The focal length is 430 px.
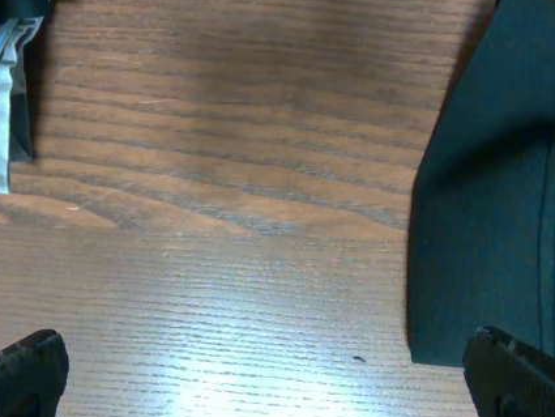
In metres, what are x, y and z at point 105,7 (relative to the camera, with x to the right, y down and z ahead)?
(-0.094, -0.110, 0.226)

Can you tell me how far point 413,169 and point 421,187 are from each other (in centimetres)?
1.1

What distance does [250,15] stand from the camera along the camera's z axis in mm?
227

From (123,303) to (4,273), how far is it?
0.068 metres

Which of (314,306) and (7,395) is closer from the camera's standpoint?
(7,395)

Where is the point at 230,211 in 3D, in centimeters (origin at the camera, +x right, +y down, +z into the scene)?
(-2.5, 0.1, 22.8)

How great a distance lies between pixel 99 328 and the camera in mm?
229

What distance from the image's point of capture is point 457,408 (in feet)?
0.757

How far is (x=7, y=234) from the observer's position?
22.8 cm

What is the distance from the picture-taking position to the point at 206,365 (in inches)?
9.05

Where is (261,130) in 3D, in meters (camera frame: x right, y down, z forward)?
(-0.009, -0.042, 0.228)

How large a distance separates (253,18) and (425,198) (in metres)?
0.132

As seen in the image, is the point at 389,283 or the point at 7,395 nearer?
the point at 7,395

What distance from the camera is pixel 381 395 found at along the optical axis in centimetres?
23.0

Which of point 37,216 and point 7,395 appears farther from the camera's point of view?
point 37,216

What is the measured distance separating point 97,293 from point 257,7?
0.584 ft

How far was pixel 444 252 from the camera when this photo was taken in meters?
0.214

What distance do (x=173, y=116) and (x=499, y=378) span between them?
0.635ft

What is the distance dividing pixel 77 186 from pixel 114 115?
43 millimetres

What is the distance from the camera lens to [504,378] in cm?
8.1

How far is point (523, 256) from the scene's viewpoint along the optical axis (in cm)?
19.8
